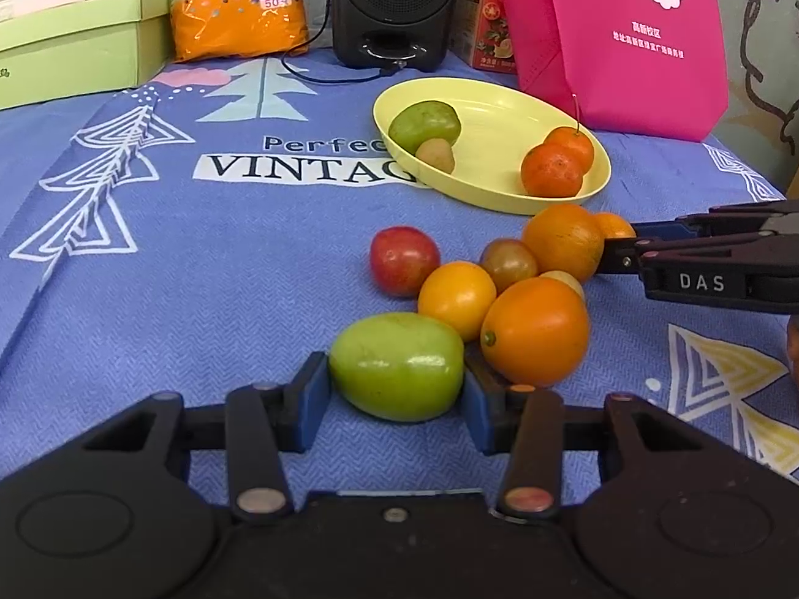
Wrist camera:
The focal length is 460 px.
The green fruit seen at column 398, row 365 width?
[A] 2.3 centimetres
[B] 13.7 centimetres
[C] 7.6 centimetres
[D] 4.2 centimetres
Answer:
[D] 4.2 centimetres
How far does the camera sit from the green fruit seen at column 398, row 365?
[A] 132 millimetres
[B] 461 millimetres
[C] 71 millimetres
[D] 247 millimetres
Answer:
[A] 132 millimetres
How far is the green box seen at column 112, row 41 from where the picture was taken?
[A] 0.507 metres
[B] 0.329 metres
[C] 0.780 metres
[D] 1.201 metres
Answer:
[B] 0.329 metres
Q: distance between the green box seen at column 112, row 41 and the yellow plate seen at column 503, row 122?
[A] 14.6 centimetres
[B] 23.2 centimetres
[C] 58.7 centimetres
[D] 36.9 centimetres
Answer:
[D] 36.9 centimetres
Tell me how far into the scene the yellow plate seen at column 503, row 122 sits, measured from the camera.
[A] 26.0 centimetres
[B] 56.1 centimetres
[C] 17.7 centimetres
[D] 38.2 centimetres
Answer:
[D] 38.2 centimetres
